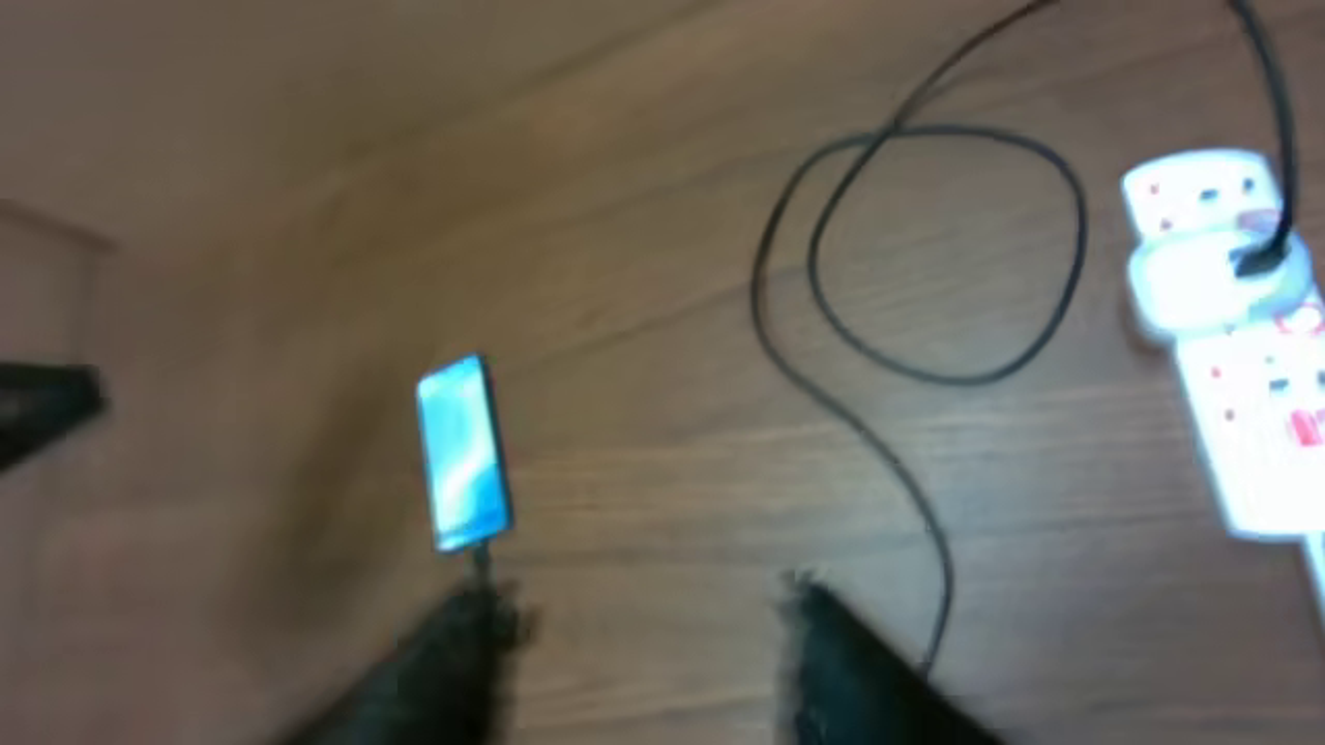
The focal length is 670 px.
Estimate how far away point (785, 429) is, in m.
0.46
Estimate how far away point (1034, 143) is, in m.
0.43
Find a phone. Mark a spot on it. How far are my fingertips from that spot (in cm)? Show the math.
Where the fingertips would meet: pixel (655, 615), depth ≈ 9.5 cm
Phone: pixel (458, 425), depth ≈ 58.1 cm
Forward = object depth − fingertip depth = 58.1 − 9.5 = 48.6 cm
Right of the fingertips ≈ -17.1 cm
Down from the fingertips ≈ 1.4 cm
Straight-line distance = √(forward² + right² + down²) = √(48.6² + (-17.1)² + 1.4²) = 51.5 cm
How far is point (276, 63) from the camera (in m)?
0.63
